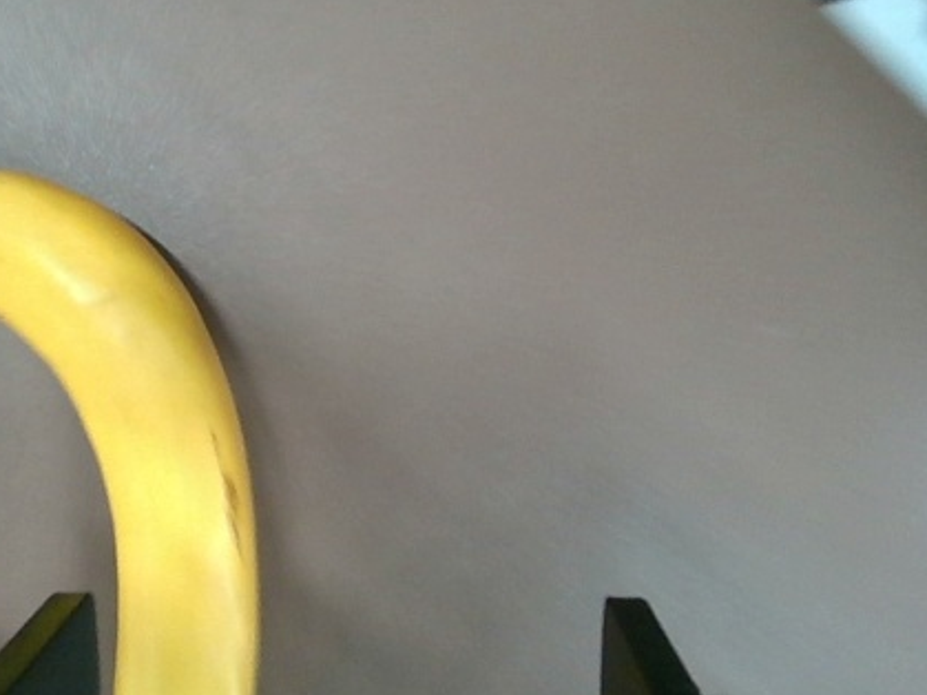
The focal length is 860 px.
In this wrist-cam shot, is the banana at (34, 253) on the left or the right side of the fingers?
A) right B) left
B
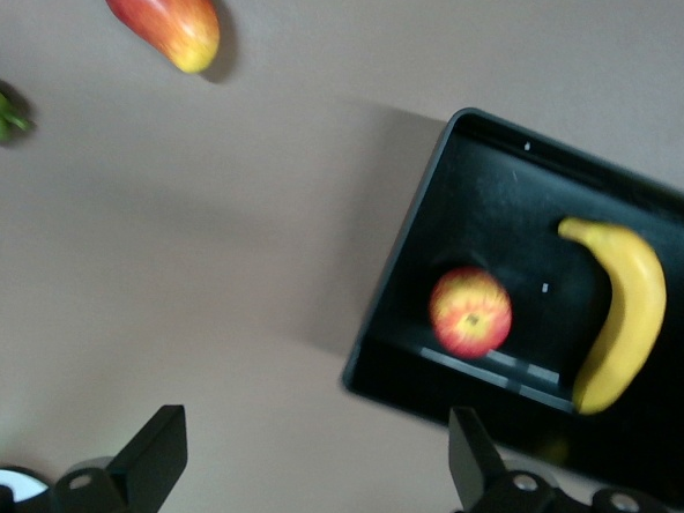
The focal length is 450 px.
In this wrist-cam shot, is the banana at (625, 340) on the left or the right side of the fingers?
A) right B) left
A
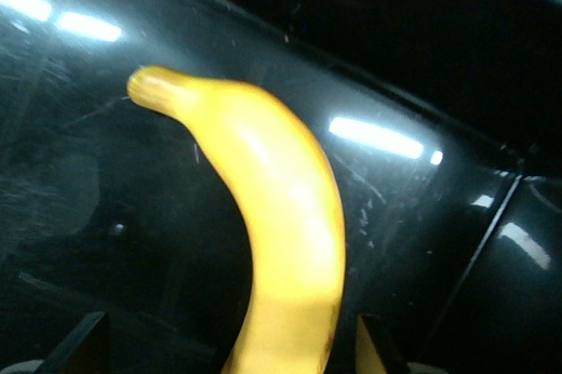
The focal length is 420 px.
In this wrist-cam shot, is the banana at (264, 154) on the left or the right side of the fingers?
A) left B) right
B
